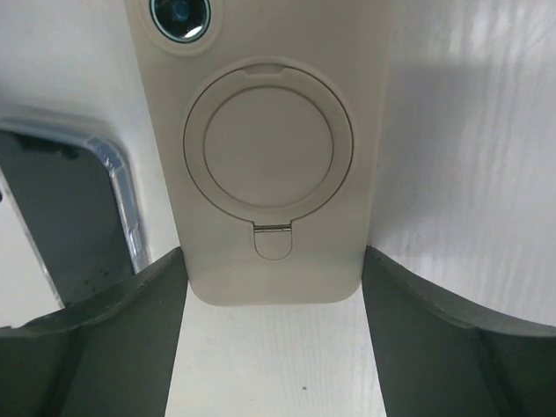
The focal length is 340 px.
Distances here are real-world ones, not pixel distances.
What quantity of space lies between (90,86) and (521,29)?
15.7 centimetres

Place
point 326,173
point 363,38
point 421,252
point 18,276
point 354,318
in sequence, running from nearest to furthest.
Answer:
point 363,38 → point 326,173 → point 421,252 → point 354,318 → point 18,276

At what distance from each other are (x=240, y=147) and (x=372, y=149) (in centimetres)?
4.4

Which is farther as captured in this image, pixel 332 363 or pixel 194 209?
pixel 332 363

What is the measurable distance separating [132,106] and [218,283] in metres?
0.08

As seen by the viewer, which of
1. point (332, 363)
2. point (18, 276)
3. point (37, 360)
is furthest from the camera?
point (18, 276)

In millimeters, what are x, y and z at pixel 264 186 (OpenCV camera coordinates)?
(-5, -7, 119)

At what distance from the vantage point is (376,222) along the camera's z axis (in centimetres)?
14.5

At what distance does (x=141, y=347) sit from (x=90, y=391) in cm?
2.4

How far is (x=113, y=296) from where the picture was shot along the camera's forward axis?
0.09 m

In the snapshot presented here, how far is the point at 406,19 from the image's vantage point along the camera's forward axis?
0.10 m

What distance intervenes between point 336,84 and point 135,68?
84mm

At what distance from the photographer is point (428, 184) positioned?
0.427 ft

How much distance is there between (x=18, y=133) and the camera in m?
0.16

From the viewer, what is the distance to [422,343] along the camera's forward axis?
0.272ft

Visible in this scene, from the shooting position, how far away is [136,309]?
9.0 cm

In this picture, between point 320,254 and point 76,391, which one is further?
point 320,254

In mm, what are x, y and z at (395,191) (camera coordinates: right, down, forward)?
(46, -7, 135)

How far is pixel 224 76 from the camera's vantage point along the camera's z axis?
10.1 cm

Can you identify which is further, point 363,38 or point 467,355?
point 363,38

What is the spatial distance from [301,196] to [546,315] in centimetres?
12.2

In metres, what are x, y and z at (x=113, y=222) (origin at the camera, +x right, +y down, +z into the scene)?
(-0.085, 0.007, 0.175)

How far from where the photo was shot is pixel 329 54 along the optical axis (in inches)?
3.88
